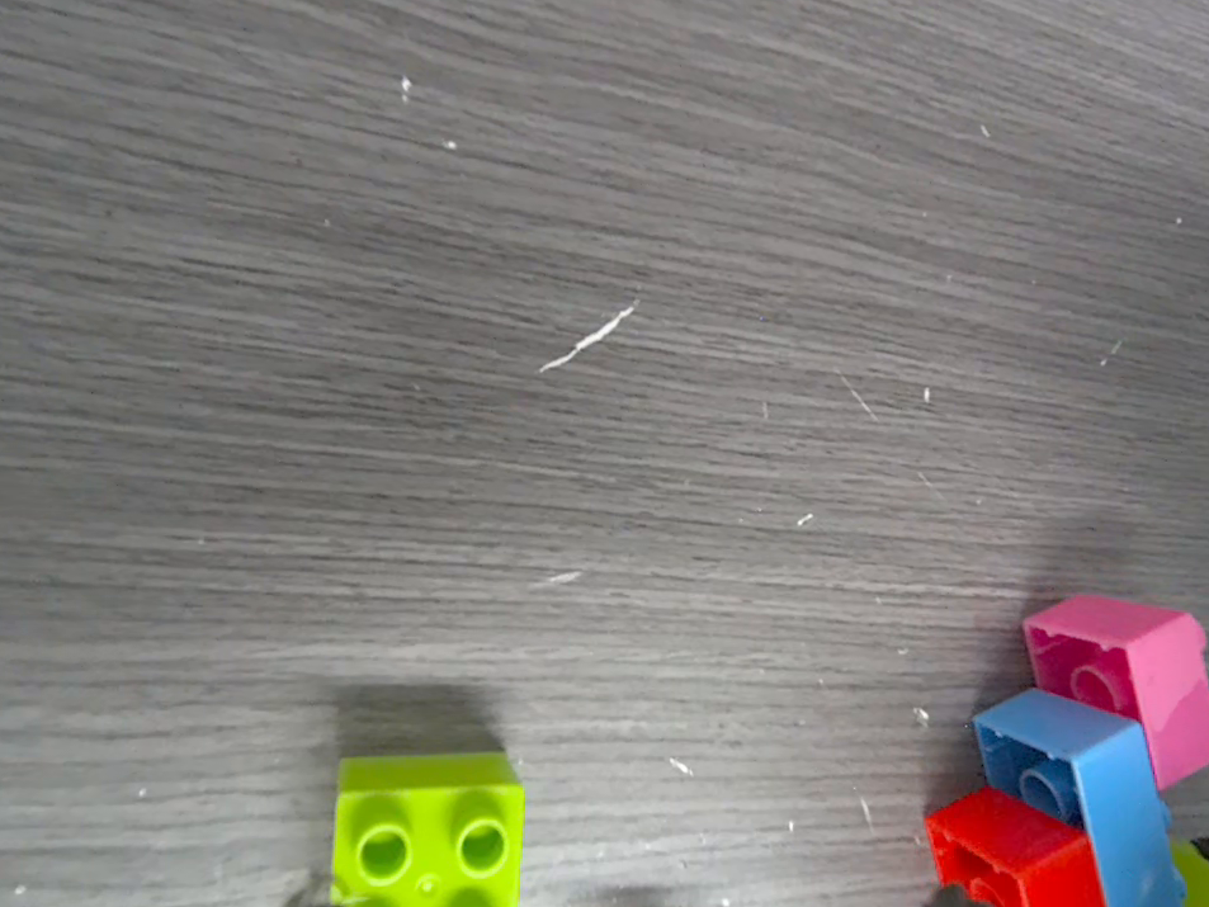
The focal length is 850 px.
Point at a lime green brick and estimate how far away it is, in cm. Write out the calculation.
Position in the image: (426, 849)
Edges: (333, 875), (519, 868)
Apparent size = sqrt((519 - 333)^2 + (875 - 868)^2) = 186 px
Actual size: about 3.0 cm
Distance from the camera = focal length * actual size / apparent size = 850 * 3.0 / 186 = 13.7 cm
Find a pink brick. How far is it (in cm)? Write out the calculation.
Position in the image: (1111, 653)
Edges: (1104, 710), (1184, 614)
Apparent size = sqrt((1184 - 1104)^2 + (710 - 614)^2) = 125 px
Actual size: about 2.6 cm
Distance from the camera = focal length * actual size / apparent size = 850 * 2.6 / 125 = 17.7 cm
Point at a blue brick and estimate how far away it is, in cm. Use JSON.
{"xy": [1061, 754], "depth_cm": 17.6}
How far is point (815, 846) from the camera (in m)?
0.189
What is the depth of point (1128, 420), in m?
0.221
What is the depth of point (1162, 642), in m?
0.182
